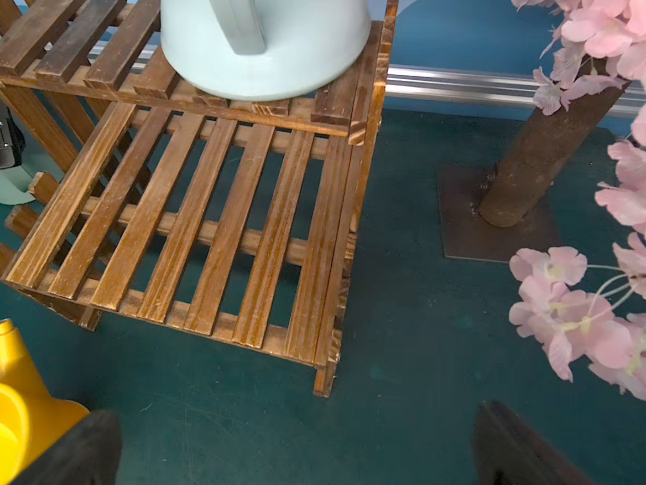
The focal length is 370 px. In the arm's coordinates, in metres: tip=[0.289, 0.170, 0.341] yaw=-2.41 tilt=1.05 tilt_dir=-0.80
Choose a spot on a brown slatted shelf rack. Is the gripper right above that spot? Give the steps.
Brown slatted shelf rack: pixel (196, 201)
Going straight down, the gripper lands at: (308, 478)
Offset right in the image ≈ -0.098 m
Offset up in the image ≈ 0.209 m
Image right, in the arm's axes = (cos(yaw), sin(yaw)) = (cos(-2.41), sin(-2.41)) = (-0.744, -0.668)
Image up, in the arm's axes = (-sin(yaw), cos(yaw)) = (0.668, -0.744)
Move = offset right · image right + offset up · image up = -0.098 · (-0.744, -0.668) + 0.209 · (0.668, -0.744) = (0.213, -0.090) m
New position = tip + move = (0.289, 0.170) + (0.213, -0.090) = (0.502, 0.080) m
Length of the move = √(0.213² + (-0.090)²) = 0.231 m
Lined up (within 0.02 m)? 0.231 ≥ 0.02, so no
